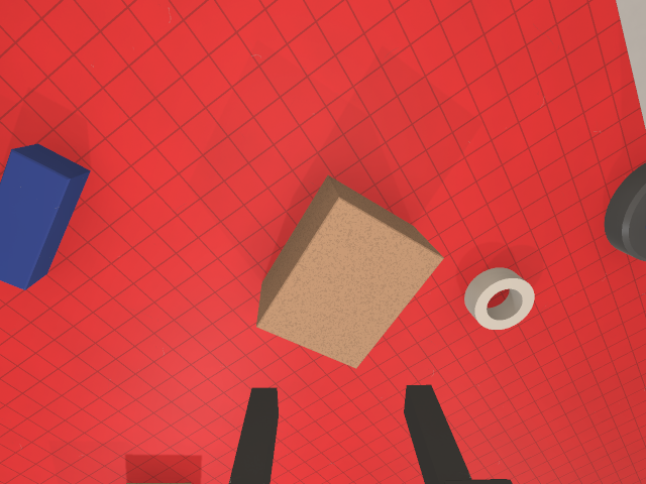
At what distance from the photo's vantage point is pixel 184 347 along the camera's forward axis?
0.304 m

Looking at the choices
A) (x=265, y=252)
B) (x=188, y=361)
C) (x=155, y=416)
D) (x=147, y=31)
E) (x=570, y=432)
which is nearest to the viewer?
(x=147, y=31)

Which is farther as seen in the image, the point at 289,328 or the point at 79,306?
the point at 79,306

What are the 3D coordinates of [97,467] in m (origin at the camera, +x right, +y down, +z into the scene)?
(-0.232, 0.232, 0.353)

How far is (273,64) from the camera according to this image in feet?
0.731

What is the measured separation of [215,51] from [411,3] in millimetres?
128

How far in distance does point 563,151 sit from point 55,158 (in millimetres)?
365

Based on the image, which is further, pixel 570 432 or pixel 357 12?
pixel 570 432

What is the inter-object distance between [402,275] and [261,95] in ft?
0.500

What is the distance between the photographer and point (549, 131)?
0.848 feet

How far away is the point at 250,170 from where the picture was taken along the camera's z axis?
0.249 meters

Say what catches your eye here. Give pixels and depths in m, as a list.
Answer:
- box [344, 275]: 0.221 m
- block [35, 211]: 0.220 m

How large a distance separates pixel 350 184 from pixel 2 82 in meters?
0.232

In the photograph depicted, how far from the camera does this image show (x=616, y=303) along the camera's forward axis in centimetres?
33.3

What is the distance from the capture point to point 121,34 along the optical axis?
209mm

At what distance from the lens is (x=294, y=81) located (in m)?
0.228

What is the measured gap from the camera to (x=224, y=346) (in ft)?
1.010

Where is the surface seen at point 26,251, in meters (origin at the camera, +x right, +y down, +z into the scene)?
(-0.199, 0.006, 0.230)
